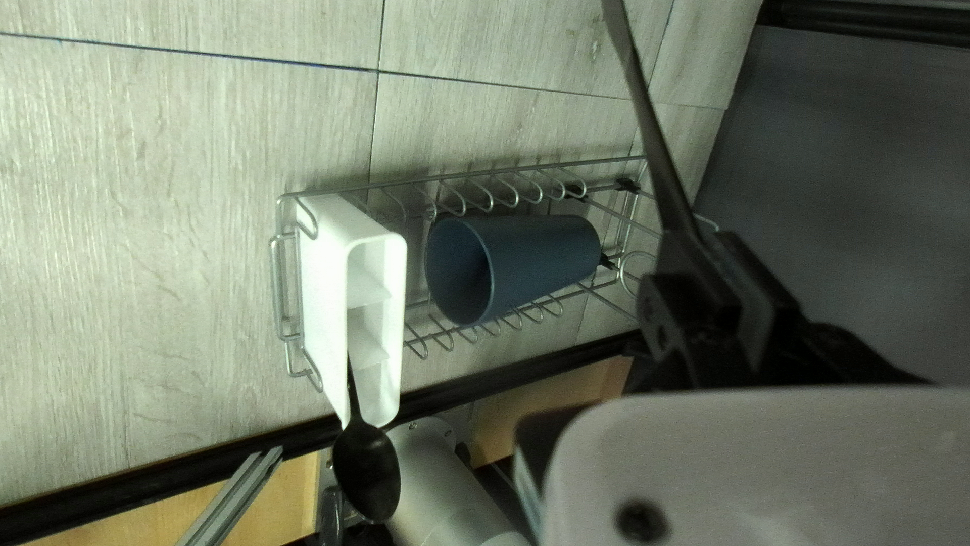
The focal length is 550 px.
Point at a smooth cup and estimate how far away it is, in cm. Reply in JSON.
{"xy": [545, 258], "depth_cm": 45.5}
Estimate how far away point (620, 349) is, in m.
0.731
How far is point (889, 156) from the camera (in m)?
0.574
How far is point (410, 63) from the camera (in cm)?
40.6
